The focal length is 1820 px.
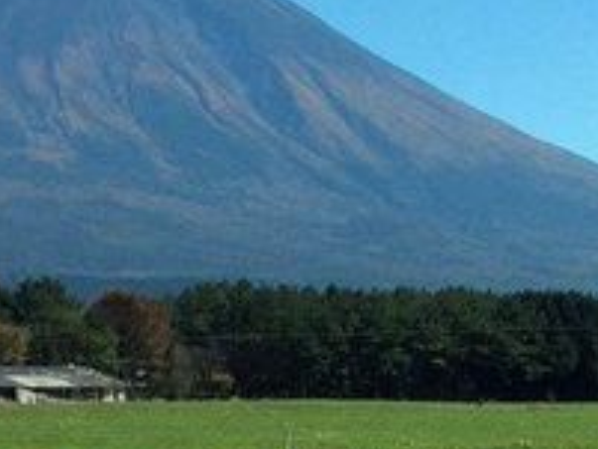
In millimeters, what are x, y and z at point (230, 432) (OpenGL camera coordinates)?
(-1537, -4725, -41653)

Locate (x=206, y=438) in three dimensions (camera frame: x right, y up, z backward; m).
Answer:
(-1.89, -4.44, -38.11)

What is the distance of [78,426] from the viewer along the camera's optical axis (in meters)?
44.7

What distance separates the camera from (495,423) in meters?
47.3

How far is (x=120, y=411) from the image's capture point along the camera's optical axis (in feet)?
196

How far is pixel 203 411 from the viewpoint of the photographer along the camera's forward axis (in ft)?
195

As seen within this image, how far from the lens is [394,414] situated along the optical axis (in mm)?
55065

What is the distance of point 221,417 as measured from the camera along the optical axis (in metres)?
52.9

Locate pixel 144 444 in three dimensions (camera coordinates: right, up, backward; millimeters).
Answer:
(-2891, -4151, -34775)

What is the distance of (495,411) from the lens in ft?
198

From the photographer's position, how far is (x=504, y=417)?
2078 inches

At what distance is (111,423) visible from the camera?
4783cm
